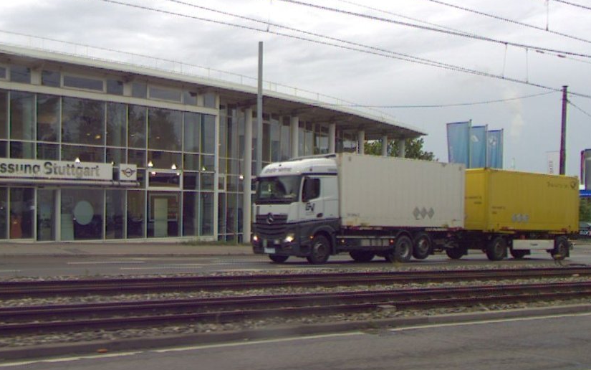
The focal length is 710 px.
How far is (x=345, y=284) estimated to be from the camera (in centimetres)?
1586

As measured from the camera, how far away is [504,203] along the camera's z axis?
34.5 metres

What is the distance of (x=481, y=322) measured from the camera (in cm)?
1160

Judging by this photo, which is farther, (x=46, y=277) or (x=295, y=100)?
(x=295, y=100)

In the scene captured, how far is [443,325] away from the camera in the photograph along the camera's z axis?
10.8 metres

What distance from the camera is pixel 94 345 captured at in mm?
7802

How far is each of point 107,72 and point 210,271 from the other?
19.8 m

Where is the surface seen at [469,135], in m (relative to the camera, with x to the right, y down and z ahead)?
(12.05, -3.34, 54.57)

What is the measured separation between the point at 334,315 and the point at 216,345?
2630mm

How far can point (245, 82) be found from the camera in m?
41.0

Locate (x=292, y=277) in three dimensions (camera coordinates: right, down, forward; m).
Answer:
(-0.09, 2.03, 16.47)

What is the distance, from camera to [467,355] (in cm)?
850

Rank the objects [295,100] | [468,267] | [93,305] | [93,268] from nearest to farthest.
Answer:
[93,305] → [93,268] → [468,267] → [295,100]

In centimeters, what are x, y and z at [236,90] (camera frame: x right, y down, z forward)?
(-356, -537, 4236)

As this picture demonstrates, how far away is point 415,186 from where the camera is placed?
30193 mm

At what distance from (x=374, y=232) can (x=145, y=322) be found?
1994cm

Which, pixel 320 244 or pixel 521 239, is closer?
pixel 320 244

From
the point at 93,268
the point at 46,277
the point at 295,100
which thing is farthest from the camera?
the point at 295,100

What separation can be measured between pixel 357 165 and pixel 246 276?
12984 mm

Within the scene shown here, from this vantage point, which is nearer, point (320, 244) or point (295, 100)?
point (320, 244)

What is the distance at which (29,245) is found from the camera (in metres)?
25.0

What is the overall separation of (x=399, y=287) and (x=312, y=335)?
600 cm

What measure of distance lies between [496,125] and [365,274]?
42115 millimetres
